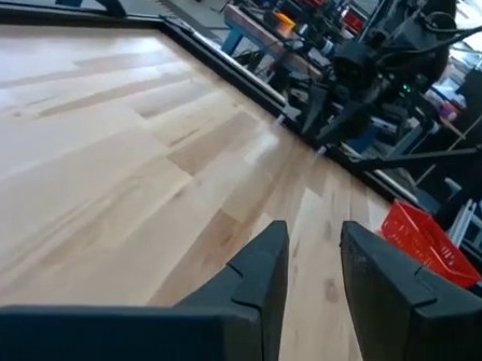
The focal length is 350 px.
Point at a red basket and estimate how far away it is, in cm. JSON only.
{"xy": [411, 231], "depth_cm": 55.5}
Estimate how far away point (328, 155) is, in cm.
75.0
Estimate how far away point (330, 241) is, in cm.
46.6
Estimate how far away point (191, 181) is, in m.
0.380
